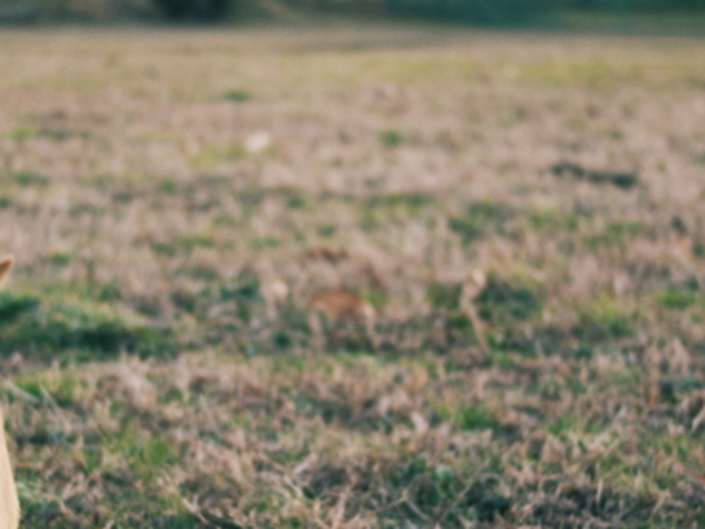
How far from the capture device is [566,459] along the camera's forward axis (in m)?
3.06

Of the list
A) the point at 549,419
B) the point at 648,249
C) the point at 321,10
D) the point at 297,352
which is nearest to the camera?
the point at 549,419

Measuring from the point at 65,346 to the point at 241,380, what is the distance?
86 cm

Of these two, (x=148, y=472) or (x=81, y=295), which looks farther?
(x=81, y=295)

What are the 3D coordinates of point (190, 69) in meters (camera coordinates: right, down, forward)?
(-2.38, -2.82, 15.56)

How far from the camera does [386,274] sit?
4949 millimetres

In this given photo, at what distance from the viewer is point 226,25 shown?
3091 centimetres

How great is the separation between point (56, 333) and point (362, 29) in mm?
26465

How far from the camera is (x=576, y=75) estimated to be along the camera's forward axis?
14985 mm

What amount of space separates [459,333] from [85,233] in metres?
2.42

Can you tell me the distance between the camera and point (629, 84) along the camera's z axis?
13771mm

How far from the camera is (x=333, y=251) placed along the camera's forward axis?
5.27 m

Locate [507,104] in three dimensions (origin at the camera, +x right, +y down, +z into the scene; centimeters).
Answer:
(162, -169, 1151)

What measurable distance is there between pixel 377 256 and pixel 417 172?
237 centimetres

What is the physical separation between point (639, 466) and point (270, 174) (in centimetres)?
464

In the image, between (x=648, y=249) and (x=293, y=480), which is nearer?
(x=293, y=480)

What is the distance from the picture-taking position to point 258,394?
11.6ft

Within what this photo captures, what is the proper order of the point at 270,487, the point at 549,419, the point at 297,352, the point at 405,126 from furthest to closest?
the point at 405,126 → the point at 297,352 → the point at 549,419 → the point at 270,487

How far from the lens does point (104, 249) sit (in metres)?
5.36

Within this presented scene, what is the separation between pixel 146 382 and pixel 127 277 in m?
1.39

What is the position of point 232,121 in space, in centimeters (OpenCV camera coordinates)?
(-113, -133, 997)

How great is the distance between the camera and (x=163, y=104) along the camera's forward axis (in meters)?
11.2

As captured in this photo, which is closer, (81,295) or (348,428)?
(348,428)
